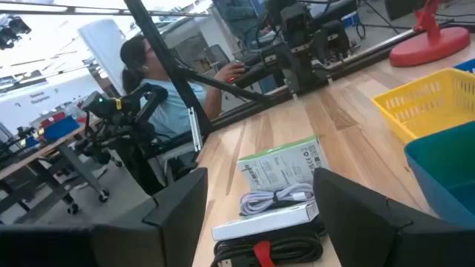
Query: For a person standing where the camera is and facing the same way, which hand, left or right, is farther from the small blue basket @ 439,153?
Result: left
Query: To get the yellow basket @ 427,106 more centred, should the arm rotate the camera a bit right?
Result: yes
